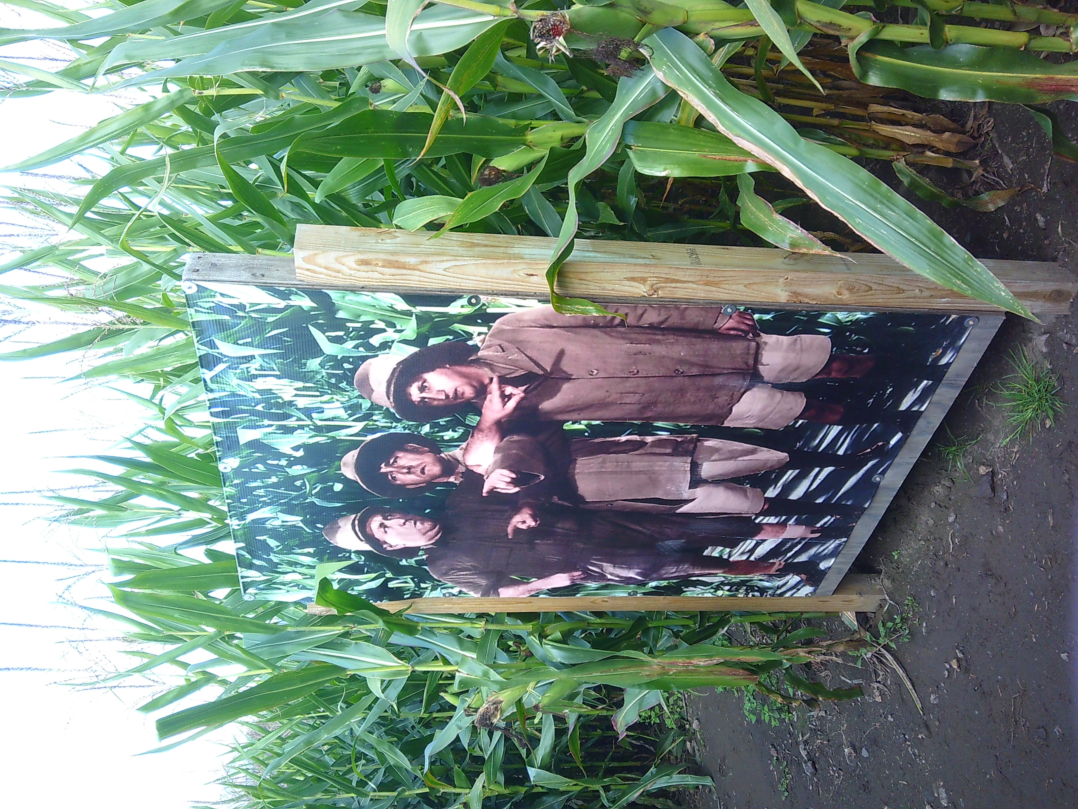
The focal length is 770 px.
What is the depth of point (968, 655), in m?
1.55
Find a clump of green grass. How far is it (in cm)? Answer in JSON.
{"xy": [1029, 397], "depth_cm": 138.3}
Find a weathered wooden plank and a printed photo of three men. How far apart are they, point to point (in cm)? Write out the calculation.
Weathered wooden plank: pixel (649, 270), depth: about 122.7 cm
Printed photo of three men: pixel (551, 440), depth: about 138.4 cm
Difference in the image plane: about 31.7 cm
Depth difference = 138.4 - 122.7 = 15.7 cm
Distance = sqrt(difference in the image plane^2 + depth difference^2) = sqrt(31.7^2 + 15.7^2) = 35.4 cm
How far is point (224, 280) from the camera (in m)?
1.19
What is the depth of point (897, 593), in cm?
174.7
